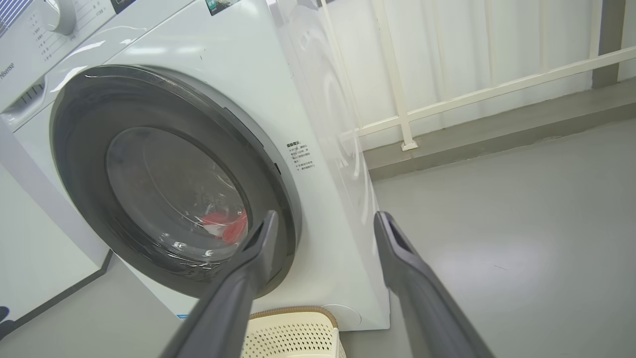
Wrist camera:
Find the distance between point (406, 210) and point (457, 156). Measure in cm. 36.6 cm
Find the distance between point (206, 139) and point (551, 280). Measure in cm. 74.1 cm
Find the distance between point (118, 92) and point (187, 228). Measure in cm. 34.9 cm
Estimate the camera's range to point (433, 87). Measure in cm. 108.3 cm
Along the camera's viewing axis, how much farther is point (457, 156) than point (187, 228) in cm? 45.2 cm
